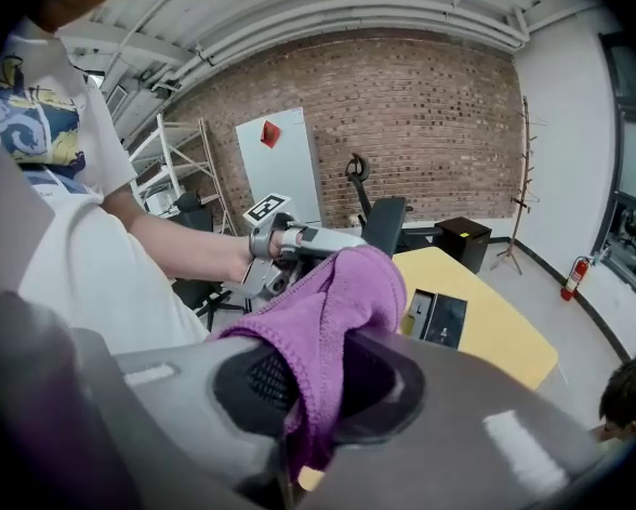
Query: How far away from the viewer does the surface at <187, 184> sit?
a) 1.0 m
b) 3.2 m
c) 5.8 m
d) 1.8 m
Result: d
Query: So how far away from us is the surface at <411, 131> in this picture?
a) 1.2 m
b) 0.6 m
c) 2.1 m
d) 0.4 m
Result: a
Query: please estimate depth for the surface at <261, 106>
a) 1.2 m
b) 0.8 m
Result: a
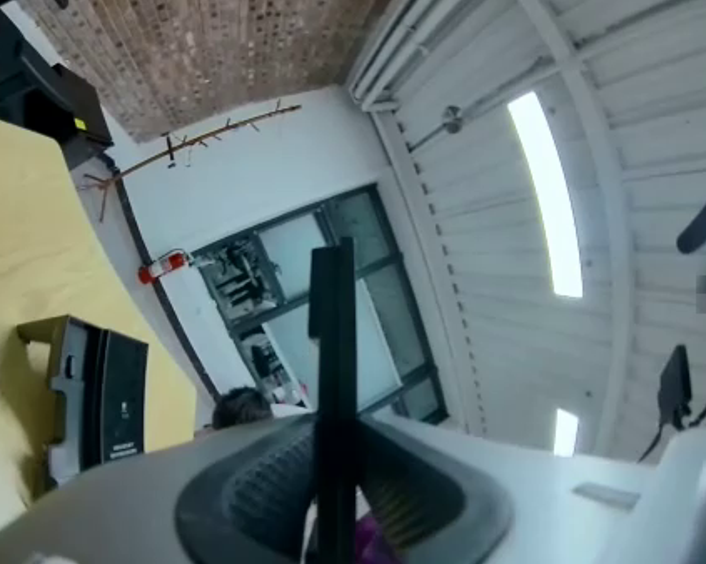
Query: How far away from the viewer does the surface at <136, 292> sit?
a) 3.3 m
b) 0.8 m
c) 1.6 m
Result: c
Query: So how far away from us is the surface at <369, 332> in this picture?
a) 4.5 m
b) 2.9 m
Result: b
Query: please estimate depth for the surface at <226, 171>
a) 2.0 m
b) 1.1 m
c) 3.8 m
Result: a
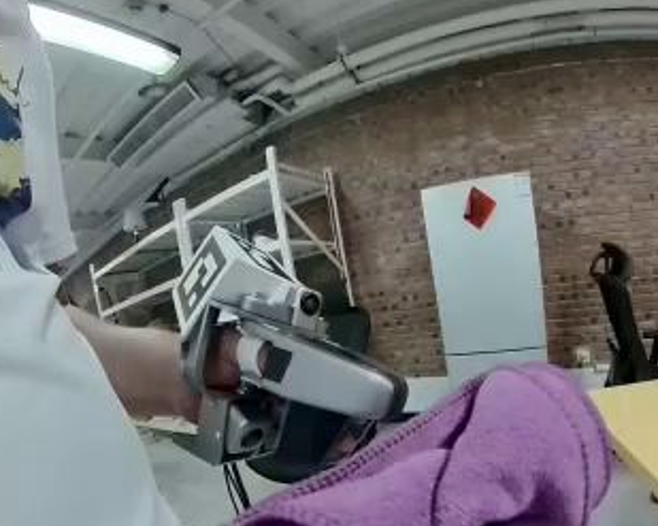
Query: How far away from the viewer does the surface at <348, 222> sit?
a) 5.1 m
b) 11.1 m
c) 2.4 m
Result: c
Query: So how far away from us is the surface at <546, 205> in this picture?
a) 3.1 m
b) 1.7 m
c) 5.7 m
d) 0.9 m
Result: b
Query: please estimate depth for the surface at <386, 192>
a) 7.6 m
b) 2.2 m
c) 13.9 m
d) 4.1 m
Result: b
